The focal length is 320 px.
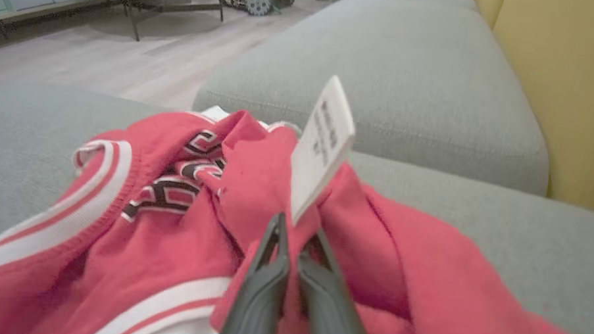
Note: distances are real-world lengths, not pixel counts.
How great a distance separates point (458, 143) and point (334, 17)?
60.2 centimetres

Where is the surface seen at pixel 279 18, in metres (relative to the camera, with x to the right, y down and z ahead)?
(-0.136, -1.147, 2.611)

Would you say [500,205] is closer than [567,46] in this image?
Yes

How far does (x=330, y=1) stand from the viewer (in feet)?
11.157

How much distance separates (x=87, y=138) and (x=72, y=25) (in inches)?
97.84

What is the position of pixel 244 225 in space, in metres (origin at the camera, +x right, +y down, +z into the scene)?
(-0.021, 0.024, 0.129)

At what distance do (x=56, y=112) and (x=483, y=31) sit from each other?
1040mm

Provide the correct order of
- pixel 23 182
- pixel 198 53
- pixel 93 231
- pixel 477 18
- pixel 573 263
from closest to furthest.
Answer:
1. pixel 93 231
2. pixel 573 263
3. pixel 23 182
4. pixel 477 18
5. pixel 198 53

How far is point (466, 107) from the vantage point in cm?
48.0

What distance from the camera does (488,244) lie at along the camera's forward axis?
0.712 feet

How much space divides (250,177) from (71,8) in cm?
308.9

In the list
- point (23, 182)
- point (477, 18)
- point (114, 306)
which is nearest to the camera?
point (114, 306)

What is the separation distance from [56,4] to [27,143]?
2.278m

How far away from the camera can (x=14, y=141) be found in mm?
299

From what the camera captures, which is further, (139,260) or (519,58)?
(519,58)

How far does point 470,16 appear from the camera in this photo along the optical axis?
3.621 feet

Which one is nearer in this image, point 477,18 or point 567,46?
point 567,46

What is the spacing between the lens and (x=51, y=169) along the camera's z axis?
10.28 inches

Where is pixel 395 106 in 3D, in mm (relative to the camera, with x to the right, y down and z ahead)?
(143, -87, 481)

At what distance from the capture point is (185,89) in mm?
1396

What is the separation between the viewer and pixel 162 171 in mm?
210

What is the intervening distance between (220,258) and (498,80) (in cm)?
62.9

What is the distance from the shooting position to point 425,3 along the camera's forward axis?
1.201 m
